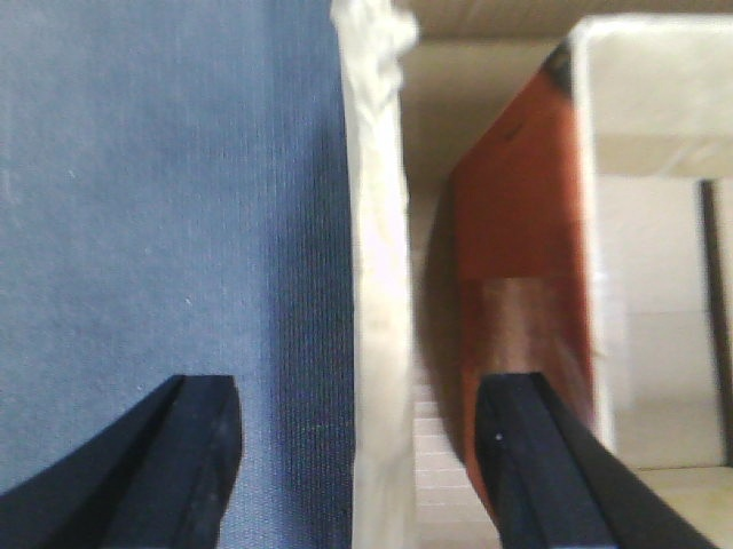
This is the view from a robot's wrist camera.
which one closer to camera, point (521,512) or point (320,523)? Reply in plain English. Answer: Between point (521,512) and point (320,523), the one closer to the camera is point (521,512).
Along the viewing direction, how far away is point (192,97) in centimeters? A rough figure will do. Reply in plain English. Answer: Seen from the camera, point (192,97) lies at a depth of 28 cm.
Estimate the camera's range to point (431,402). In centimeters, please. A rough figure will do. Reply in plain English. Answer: Point (431,402) appears at a camera distance of 27 cm.
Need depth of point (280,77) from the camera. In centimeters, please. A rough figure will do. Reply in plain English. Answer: In this image, the depth of point (280,77) is roughly 28 cm.
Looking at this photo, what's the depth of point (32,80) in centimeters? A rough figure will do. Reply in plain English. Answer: The z-distance from the camera to point (32,80) is 28 cm.
